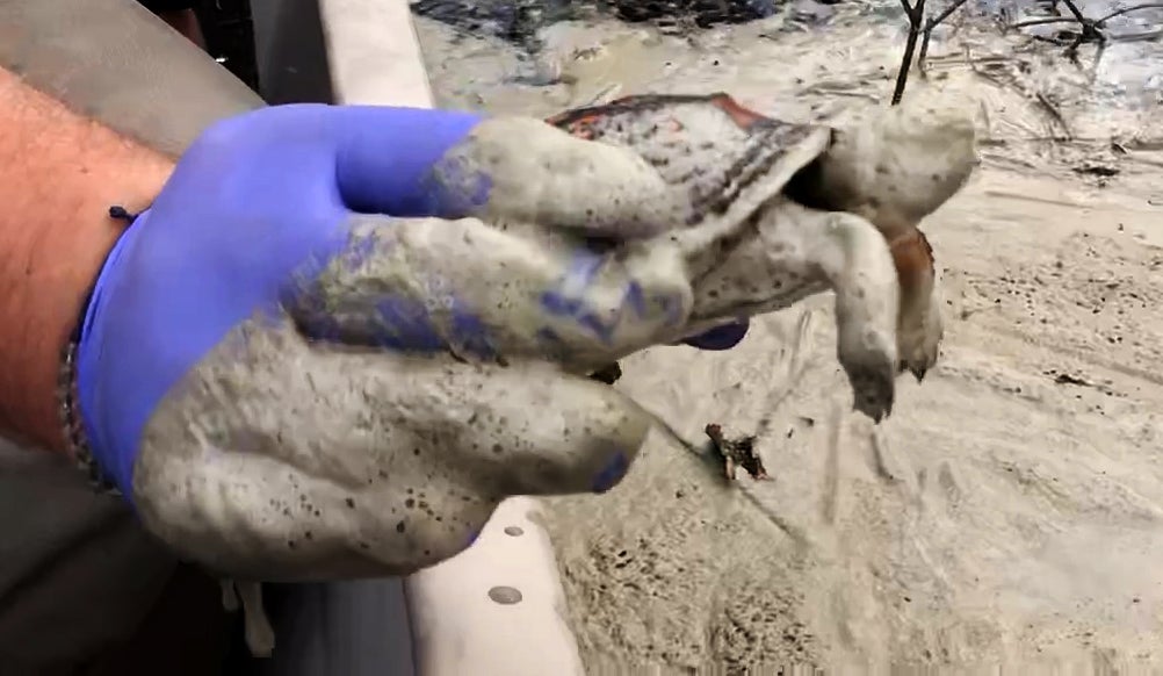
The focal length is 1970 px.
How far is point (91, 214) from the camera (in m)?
0.618
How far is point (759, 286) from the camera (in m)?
0.538
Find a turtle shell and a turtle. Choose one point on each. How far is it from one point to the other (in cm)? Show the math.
Turtle shell: pixel (705, 146), depth ~ 53.6 cm
Turtle: pixel (811, 207), depth ~ 54.6 cm
Gap in the image plane ~ 3.4 cm
Depth gap = 54.6 - 53.6 = 1.0 cm
Total distance = sqrt(gap in the image plane**2 + depth gap**2) = sqrt(3.4**2 + 1.0**2) = 3.5 cm
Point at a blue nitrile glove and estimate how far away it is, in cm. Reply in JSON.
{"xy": [353, 347], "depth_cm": 52.3}
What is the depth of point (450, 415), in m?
0.508
